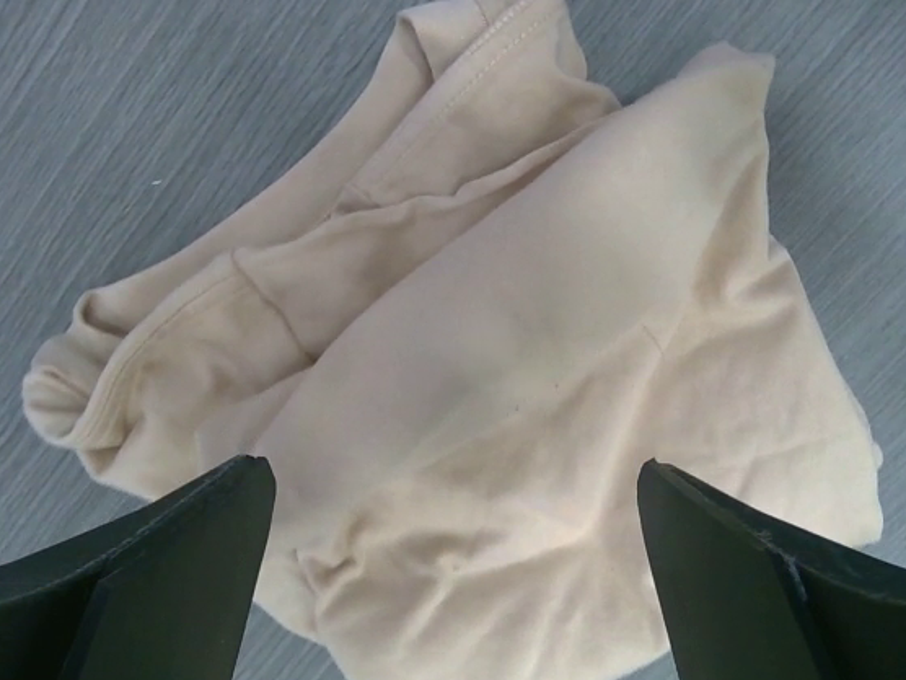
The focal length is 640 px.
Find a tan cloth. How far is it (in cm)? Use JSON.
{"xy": [520, 289], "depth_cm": 17.7}
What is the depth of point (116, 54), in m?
0.224
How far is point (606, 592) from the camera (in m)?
0.236
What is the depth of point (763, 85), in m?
0.173
